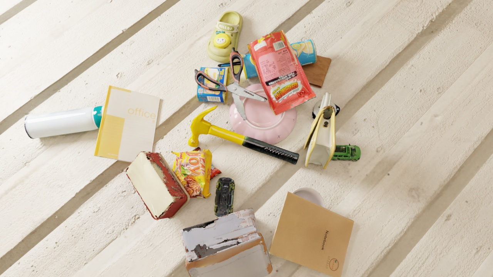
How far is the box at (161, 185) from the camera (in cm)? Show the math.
Edge pixels: (136, 155), (175, 213)
True size ~ 17.4 cm
Size in pixels = sqrt((175 - 136)**2 + (213 - 155)**2) = 70 px
Focal length ~ 350 px
Distance from the camera = focal length * true size / size in pixels = 350 * 17.4 / 70 = 87.0 cm
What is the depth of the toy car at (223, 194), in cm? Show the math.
Edge pixels: (225, 177), (222, 216)
True size ~ 10.2 cm
Size in pixels = sqrt((225 - 222)**2 + (216 - 177)**2) = 39 px
Distance from the camera = focal length * true size / size in pixels = 350 * 10.2 / 39 = 91.5 cm
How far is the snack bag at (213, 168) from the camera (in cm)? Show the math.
Edge pixels: (197, 147), (216, 176)
True size ~ 9.3 cm
Size in pixels = sqrt((216 - 197)**2 + (176 - 147)**2) = 35 px
Distance from the camera = focal length * true size / size in pixels = 350 * 9.3 / 35 = 93.0 cm
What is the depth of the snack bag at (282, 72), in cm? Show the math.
Edge pixels: (262, 36), (296, 106)
True size ~ 20.9 cm
Size in pixels = sqrt((296 - 262)**2 + (106 - 36)**2) = 78 px
Distance from the camera = focal length * true size / size in pixels = 350 * 20.9 / 78 = 93.8 cm
